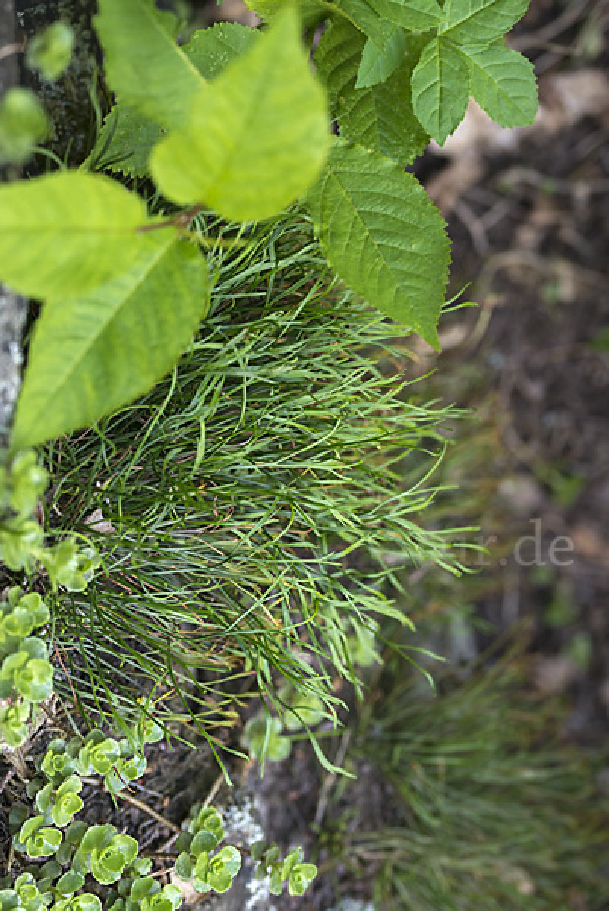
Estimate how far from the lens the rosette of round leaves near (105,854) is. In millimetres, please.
264

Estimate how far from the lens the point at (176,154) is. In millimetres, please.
204

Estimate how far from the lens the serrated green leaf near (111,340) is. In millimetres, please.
216

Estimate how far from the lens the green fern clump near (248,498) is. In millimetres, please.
282

